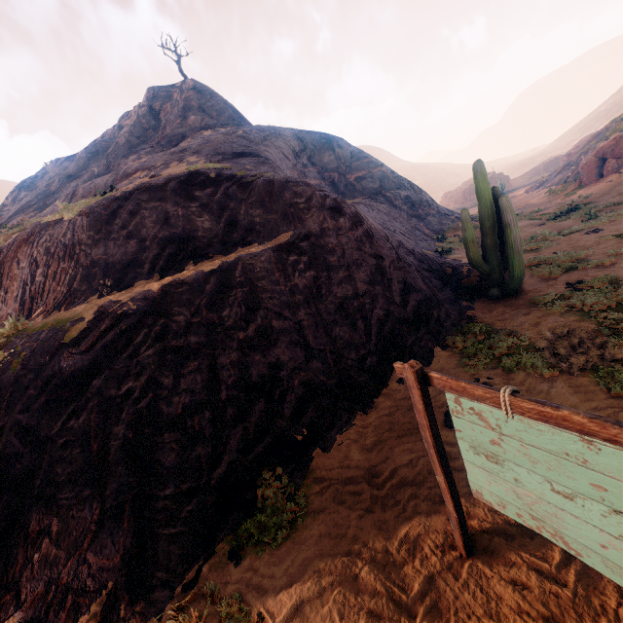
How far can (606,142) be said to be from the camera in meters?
23.8

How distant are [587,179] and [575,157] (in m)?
10.1

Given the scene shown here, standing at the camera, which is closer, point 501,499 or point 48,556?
point 501,499

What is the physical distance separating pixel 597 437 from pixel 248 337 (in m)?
5.28

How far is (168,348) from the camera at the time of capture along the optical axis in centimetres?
558

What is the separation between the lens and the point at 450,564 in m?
3.28

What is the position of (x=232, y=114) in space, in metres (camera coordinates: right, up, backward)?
(-7.08, 17.60, -27.81)

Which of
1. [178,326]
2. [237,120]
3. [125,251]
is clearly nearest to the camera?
[178,326]

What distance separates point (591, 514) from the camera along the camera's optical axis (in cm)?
201

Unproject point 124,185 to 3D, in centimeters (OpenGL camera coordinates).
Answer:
(-878, 591, -1459)

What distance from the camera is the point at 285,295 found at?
274 inches

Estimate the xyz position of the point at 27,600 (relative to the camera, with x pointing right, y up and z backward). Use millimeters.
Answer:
(-3416, -3475, -3750)

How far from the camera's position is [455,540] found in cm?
335

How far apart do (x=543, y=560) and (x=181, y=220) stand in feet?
32.2

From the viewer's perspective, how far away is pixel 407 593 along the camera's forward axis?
124 inches

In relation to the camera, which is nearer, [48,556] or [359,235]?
[48,556]

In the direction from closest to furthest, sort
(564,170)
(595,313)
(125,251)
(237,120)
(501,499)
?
(501,499) → (595,313) → (125,251) → (237,120) → (564,170)

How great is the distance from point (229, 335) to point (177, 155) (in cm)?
1529

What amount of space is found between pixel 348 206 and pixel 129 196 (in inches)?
259

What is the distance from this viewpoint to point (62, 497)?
4.37 metres

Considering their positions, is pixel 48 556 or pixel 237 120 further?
pixel 237 120

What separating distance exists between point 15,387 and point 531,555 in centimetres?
746

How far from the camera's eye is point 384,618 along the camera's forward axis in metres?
3.02
